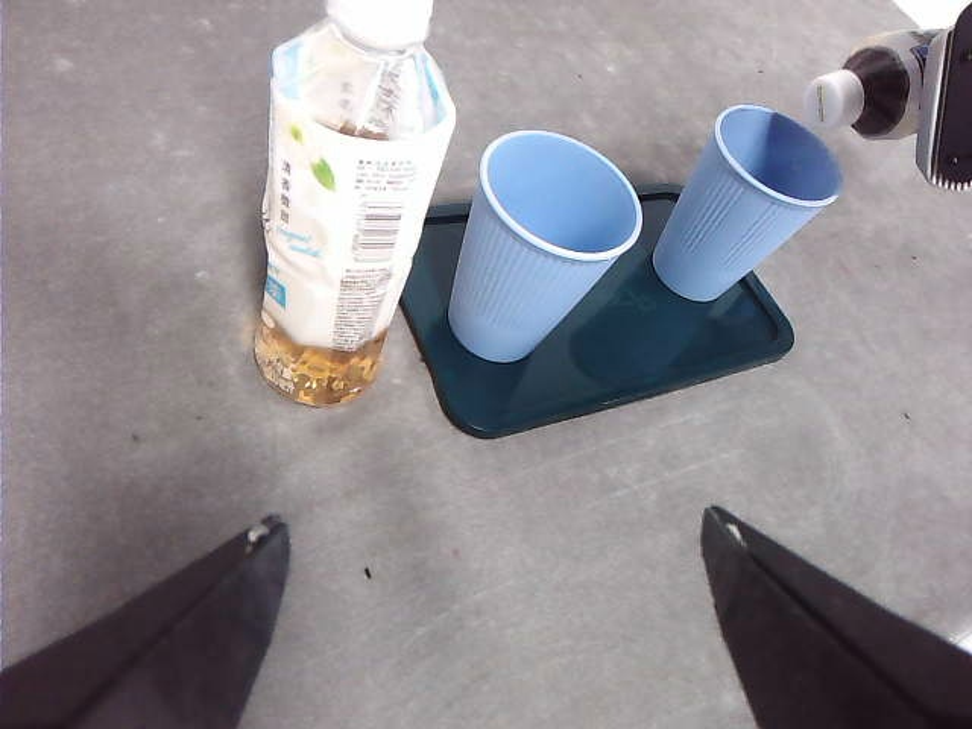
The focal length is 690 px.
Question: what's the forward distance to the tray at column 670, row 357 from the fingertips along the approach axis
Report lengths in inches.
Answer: 12.1in from the fingertips.

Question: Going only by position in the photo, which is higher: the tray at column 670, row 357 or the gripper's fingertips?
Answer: In the photo, the tray at column 670, row 357 appears higher than the gripper's fingertips.

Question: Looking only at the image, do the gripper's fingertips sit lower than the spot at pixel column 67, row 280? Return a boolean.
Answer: True.

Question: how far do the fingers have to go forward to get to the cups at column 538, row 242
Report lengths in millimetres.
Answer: 197mm forward.

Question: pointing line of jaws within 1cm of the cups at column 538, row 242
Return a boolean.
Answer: false

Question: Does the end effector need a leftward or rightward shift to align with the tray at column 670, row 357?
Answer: Should be right.

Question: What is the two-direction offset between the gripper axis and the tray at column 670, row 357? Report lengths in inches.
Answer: Go 4.3in right and 3.1in down.

